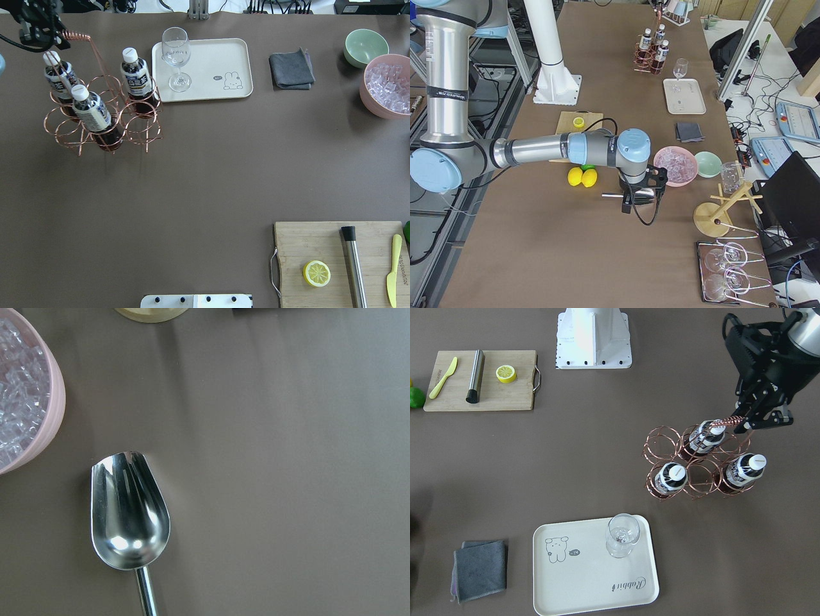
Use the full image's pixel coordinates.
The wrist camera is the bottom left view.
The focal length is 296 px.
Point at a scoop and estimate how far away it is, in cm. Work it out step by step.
Position in the image: (130, 513)
Opposite edges: (91, 534), (169, 534)
Apparent span = 169 - 91 = 78 px
Physical span ≈ 9.6 cm
Depth = focal length · physical span / apparent span = 296 · 9.6 / 78 = 36.4 cm
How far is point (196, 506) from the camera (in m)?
0.40
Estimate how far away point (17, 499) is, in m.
0.40
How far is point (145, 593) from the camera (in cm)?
34.9
